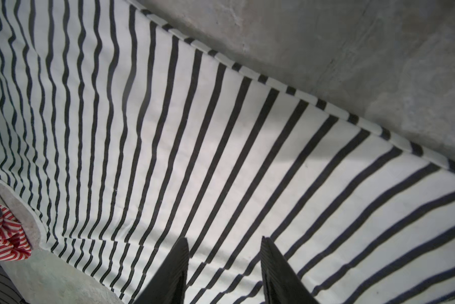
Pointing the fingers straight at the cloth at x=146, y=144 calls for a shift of 69 mm to the left and 20 mm up.
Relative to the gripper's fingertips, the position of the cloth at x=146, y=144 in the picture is higher.
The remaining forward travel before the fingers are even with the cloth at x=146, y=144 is 84 mm.
